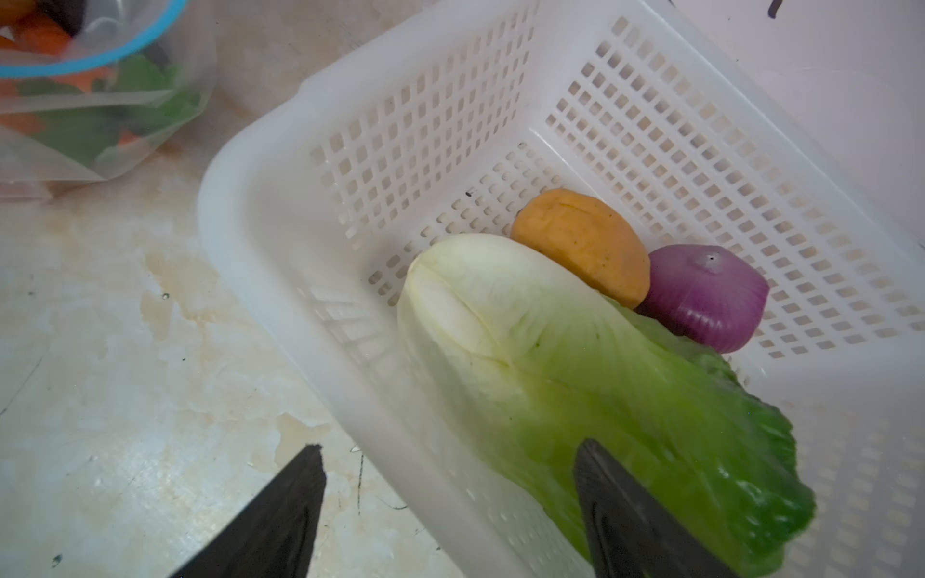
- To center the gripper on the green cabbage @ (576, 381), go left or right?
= right
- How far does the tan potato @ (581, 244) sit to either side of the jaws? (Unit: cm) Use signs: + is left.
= -7.8
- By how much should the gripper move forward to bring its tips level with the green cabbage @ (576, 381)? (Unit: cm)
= 3.4
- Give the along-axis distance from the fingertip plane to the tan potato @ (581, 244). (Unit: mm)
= 111
